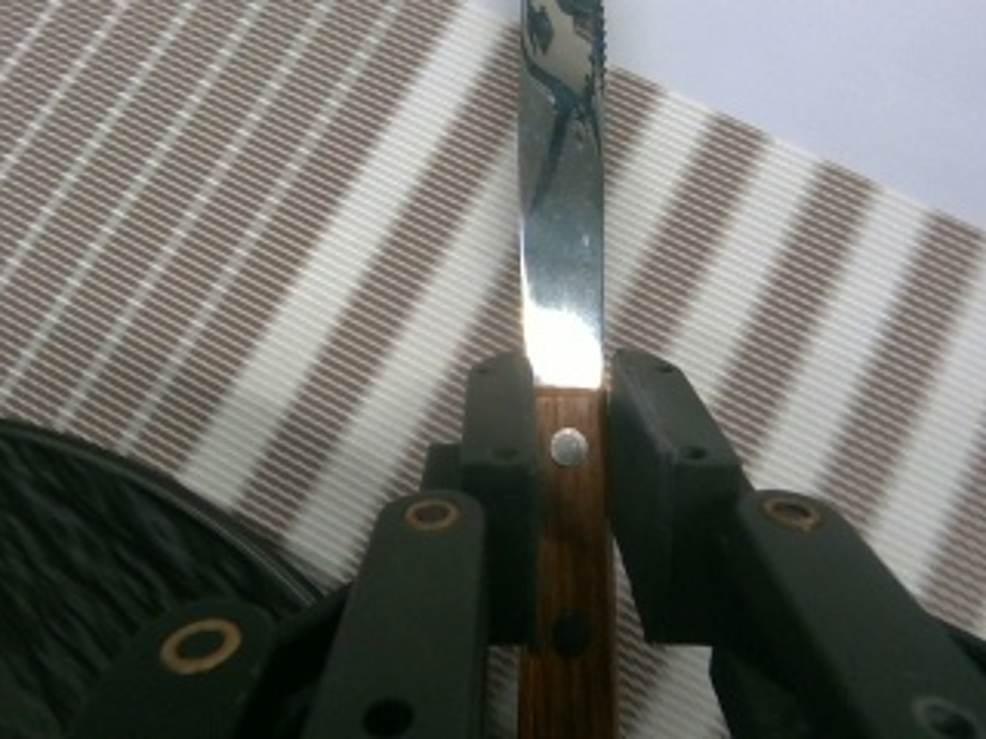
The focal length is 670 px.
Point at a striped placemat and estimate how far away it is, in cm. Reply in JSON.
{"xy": [189, 207], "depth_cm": 12.8}
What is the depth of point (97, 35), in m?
0.136
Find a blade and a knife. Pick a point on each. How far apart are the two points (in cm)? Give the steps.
Blade: at (559, 109), depth: about 10.2 cm
Knife: at (568, 682), depth: about 8.5 cm
Difference across the image: about 8.0 cm
Depth difference = 10.2 - 8.5 = 1.7 cm
Total distance = sqrt(difference across the image^2 + depth difference^2) = sqrt(8.0^2 + 1.7^2) = 8.2 cm
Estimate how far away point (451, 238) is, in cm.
12.6
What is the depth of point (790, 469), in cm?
11.8
